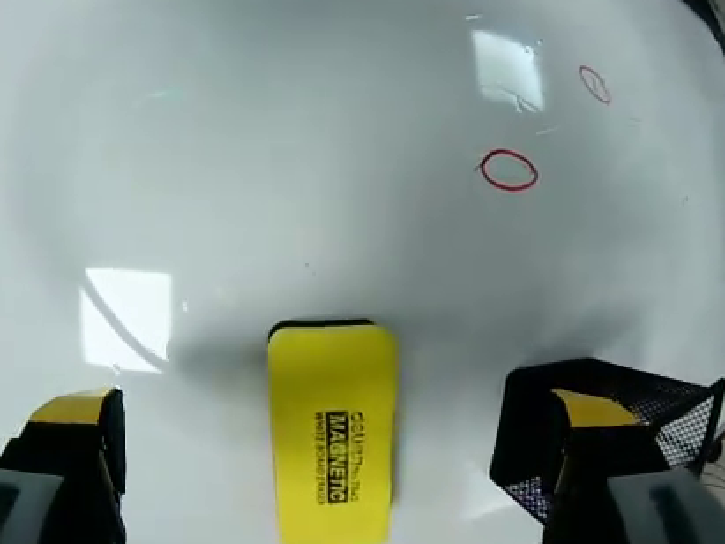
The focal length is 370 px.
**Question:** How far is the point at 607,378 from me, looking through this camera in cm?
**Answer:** 14.1 cm

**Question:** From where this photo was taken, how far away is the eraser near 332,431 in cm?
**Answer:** 13.6 cm

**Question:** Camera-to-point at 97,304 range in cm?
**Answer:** 13.7 cm

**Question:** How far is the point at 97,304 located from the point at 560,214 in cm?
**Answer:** 24.2 cm

